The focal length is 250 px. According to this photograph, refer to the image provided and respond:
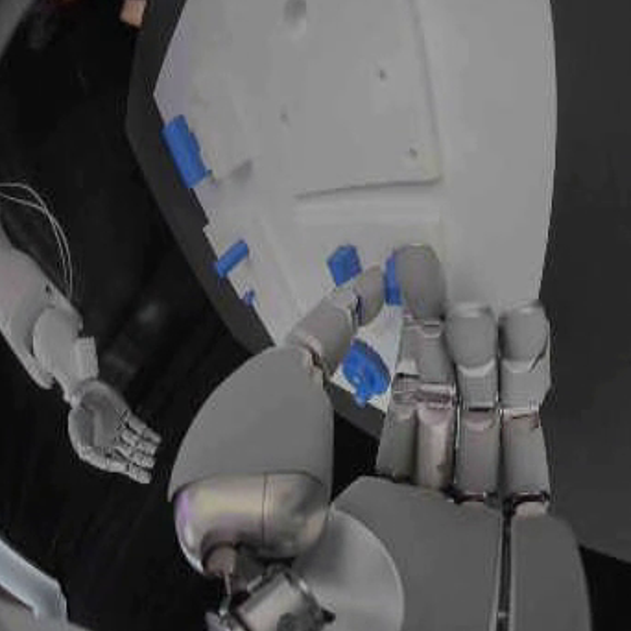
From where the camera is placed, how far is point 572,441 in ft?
0.362

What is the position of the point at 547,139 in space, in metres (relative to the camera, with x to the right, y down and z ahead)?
(0.081, -0.056, 0.056)

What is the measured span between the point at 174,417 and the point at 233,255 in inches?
45.87

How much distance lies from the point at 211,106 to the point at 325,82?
109mm

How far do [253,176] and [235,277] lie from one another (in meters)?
0.169

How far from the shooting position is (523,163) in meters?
0.068

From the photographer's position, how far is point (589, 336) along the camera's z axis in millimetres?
76

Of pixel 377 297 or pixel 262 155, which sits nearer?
pixel 377 297

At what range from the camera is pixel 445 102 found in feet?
0.259

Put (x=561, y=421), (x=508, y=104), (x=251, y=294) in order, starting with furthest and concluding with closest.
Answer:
1. (x=251, y=294)
2. (x=561, y=421)
3. (x=508, y=104)

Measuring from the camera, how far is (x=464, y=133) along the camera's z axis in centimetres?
8.1

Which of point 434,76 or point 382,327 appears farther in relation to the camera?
point 382,327

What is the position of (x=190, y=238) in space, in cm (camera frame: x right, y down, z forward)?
(-27.3, -13.2, 50.8)

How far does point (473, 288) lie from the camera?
117mm

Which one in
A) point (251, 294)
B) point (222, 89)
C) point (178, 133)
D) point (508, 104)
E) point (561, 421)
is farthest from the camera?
point (251, 294)

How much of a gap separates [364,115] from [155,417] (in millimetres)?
1478

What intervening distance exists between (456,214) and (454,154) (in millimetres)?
25

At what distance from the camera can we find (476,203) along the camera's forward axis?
0.092 m

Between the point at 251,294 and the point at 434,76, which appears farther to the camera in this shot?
the point at 251,294

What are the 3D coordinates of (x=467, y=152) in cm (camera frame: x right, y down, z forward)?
(6.1, -5.8, 8.4)

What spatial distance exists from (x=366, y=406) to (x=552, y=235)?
0.311 metres

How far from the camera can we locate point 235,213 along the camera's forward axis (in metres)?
0.269

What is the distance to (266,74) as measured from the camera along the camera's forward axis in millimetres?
128
